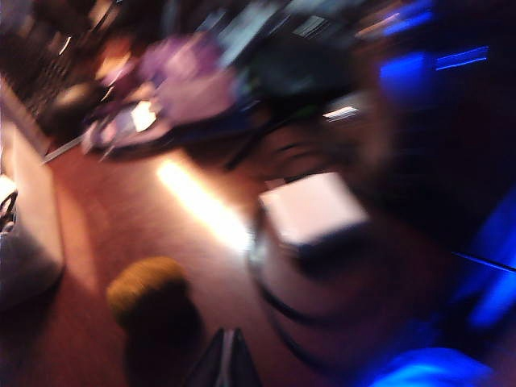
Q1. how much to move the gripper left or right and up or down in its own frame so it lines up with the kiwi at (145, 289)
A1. Left 9.3 centimeters, down 15.0 centimeters

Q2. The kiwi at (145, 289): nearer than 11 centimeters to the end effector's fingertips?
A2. Nope

